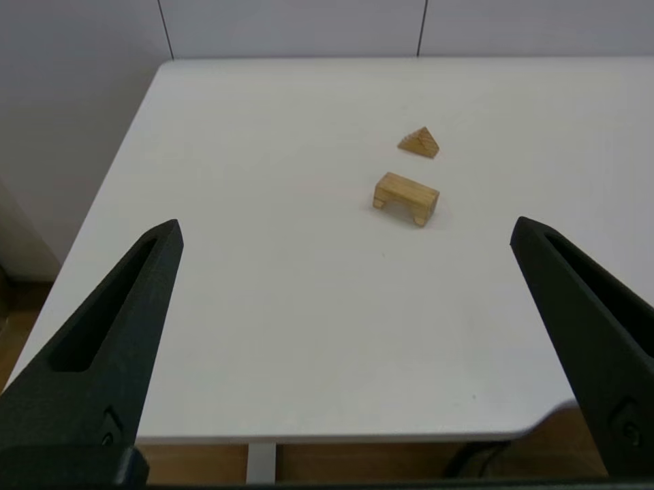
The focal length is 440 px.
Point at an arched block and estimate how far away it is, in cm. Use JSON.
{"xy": [405, 197], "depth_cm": 44.7}
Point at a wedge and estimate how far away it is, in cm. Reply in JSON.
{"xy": [420, 143], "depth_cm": 53.2}
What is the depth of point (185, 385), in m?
0.34
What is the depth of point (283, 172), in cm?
51.4
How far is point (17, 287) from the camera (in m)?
1.20
